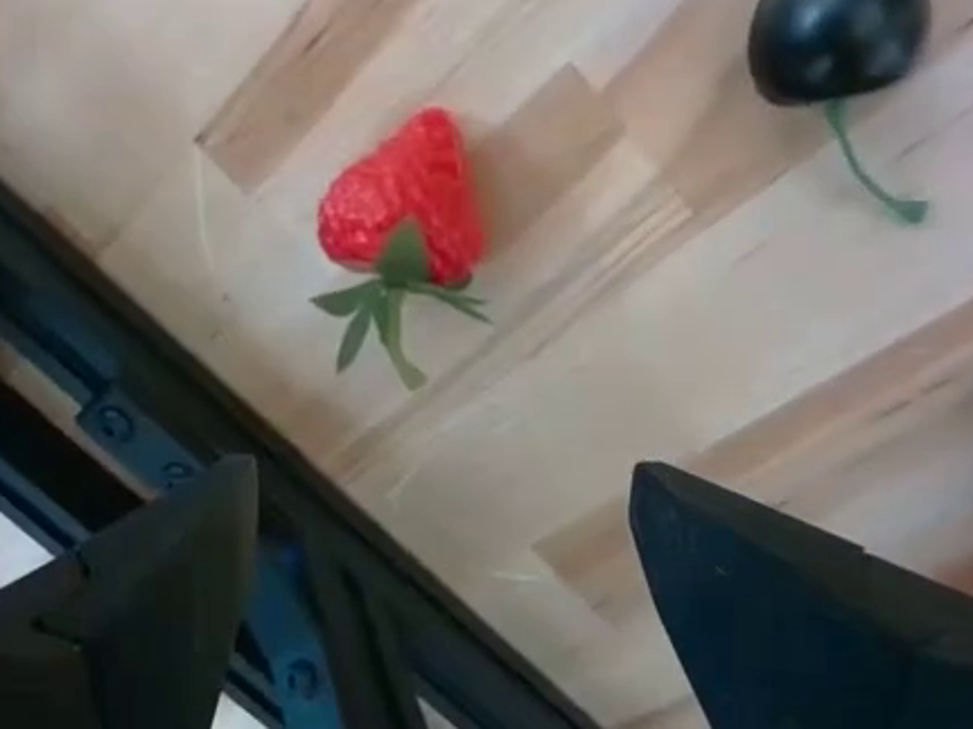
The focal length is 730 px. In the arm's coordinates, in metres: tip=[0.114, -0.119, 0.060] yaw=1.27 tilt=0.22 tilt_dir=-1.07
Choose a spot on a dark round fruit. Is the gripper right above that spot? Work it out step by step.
Dark round fruit: at (840, 16)
Spot straight below the gripper: (469, 300)
Error right in the image ≈ 0.054 m
Error up in the image ≈ 0.062 m
Image right, in the arm's axes = (cos(yaw), sin(yaw)) = (cos(1.27), sin(1.27)) = (0.296, 0.955)
Image up, in the arm's axes = (-sin(yaw), cos(yaw)) = (-0.955, 0.296)
Move = error right × image right + error up × image up = 0.054 × (0.296, 0.955) + 0.062 × (-0.955, 0.296) = (-0.043, 0.070) m
Target = tip + move = (0.114, -0.119) + (-0.043, 0.070) = (0.071, -0.049) m
Distance to move = √((-0.043)² + 0.070²) = 0.082 m
Lined up (within 0.02 m)? 0.082 ≥ 0.02, so no
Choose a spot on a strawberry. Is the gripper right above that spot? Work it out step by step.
Strawberry: at (400, 226)
Spot straight below the gripper: (469, 300)
Error right in the image ≈ -0.013 m
Error up in the image ≈ 0.025 m
Image right, in the arm's axes = (cos(yaw), sin(yaw)) = (cos(1.27), sin(1.27)) = (0.296, 0.955)
Image up, in the arm's axes = (-sin(yaw), cos(yaw)) = (-0.955, 0.296)
Move = error right × image right + error up × image up = -0.013 × (0.296, 0.955) + 0.025 × (-0.955, 0.296) = (-0.028, -0.005) m
Target = tip + move = (0.114, -0.119) + (-0.028, -0.005) = (0.086, -0.124) m
Distance to move = √((-0.028)² + (-0.005)²) = 0.028 m
Lined up (within 0.02 m)? 0.028 ≥ 0.02, so no
